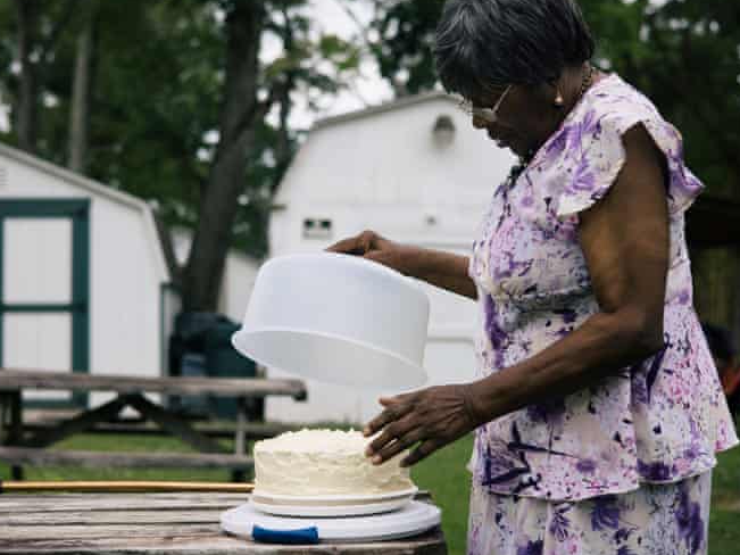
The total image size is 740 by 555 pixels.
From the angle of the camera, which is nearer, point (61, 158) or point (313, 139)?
point (313, 139)

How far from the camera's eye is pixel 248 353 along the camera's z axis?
268 cm

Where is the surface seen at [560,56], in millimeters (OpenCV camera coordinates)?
(338, -392, 2131)

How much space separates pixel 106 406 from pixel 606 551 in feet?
23.6

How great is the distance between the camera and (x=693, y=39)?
65.6 ft

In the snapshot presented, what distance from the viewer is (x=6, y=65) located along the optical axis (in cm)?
2926

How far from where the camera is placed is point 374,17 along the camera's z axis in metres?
21.5

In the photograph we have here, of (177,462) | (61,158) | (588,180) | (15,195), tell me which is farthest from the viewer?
(61,158)

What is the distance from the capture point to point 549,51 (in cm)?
211

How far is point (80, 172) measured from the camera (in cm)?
2353

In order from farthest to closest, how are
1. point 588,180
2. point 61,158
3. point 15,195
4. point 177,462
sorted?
point 61,158 → point 15,195 → point 177,462 → point 588,180

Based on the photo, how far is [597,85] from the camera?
7.08ft

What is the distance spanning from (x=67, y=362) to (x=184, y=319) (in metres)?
1.84

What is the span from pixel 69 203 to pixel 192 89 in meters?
17.0

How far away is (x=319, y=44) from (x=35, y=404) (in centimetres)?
724

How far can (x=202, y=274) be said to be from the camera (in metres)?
17.5

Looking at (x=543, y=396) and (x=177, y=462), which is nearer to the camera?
(x=543, y=396)

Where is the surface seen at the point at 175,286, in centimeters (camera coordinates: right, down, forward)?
(-274, 12, 1683)

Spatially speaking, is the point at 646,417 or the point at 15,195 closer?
the point at 646,417

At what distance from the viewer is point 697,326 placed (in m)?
2.24

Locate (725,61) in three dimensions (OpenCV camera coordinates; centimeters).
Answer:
(568, -344, 1927)

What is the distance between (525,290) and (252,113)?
1602 cm

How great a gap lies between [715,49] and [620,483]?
723 inches
